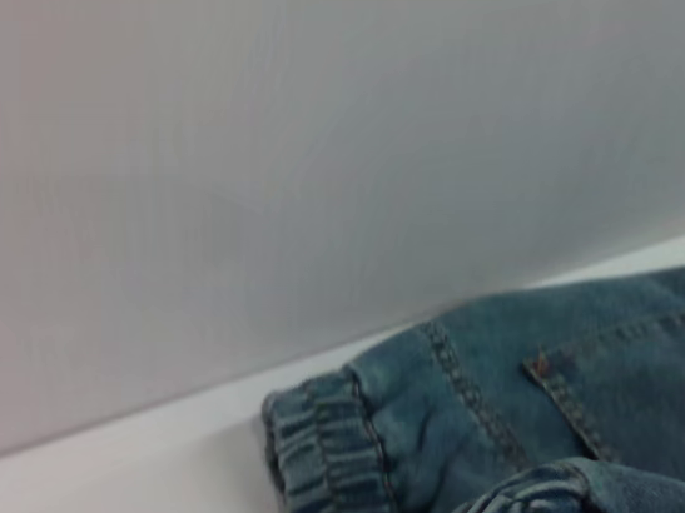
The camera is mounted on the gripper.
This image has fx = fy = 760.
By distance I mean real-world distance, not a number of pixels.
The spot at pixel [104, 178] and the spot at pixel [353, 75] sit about 9.0 cm from each other.
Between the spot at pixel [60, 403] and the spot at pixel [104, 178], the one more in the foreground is the spot at pixel [104, 178].
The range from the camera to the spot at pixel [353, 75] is 26.2 cm.
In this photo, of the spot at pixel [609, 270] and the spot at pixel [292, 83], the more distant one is the spot at pixel [609, 270].
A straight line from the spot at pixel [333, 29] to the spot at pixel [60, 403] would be 18.5 cm long.
